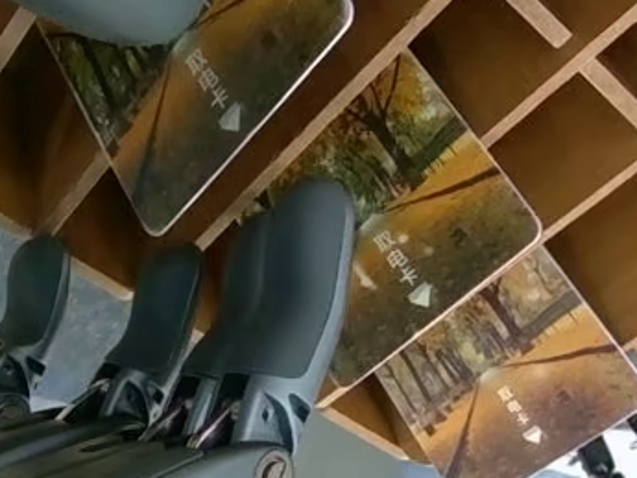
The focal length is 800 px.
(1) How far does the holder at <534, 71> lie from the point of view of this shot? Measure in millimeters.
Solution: The holder at <534, 71> sits about 141 mm away.
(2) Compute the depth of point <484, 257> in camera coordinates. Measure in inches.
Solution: That's 5.6 in.
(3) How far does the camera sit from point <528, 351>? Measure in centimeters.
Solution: About 17.5 cm.
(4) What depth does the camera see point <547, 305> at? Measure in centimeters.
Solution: It's about 17.3 cm away.
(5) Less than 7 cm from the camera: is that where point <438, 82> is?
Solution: Nope
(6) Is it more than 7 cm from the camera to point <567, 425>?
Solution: Yep
